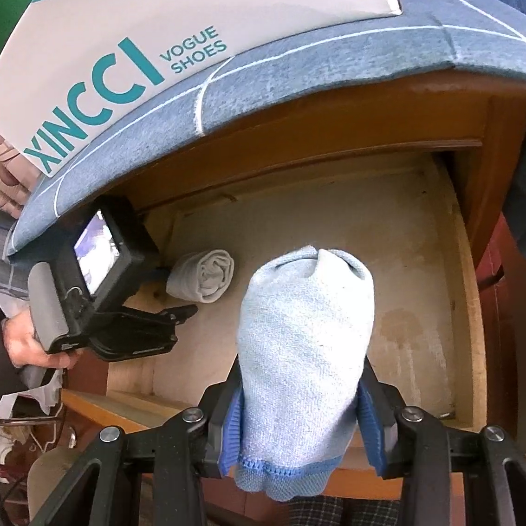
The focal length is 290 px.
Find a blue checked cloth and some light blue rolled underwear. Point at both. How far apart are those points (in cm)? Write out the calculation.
Blue checked cloth: pixel (347, 51), depth ≈ 6.6 cm
Light blue rolled underwear: pixel (306, 343), depth ≈ 8.5 cm
Difference in the image plane ≈ 9.2 cm
Depth difference = 8.5 − 6.6 = 1.9 cm
Straight-line distance = √(difference in the image plane² + depth difference²) = √(9.2² + 1.9²) = 9.4 cm
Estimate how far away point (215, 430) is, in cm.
6.8
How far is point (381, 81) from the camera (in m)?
0.068
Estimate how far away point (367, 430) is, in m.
0.078
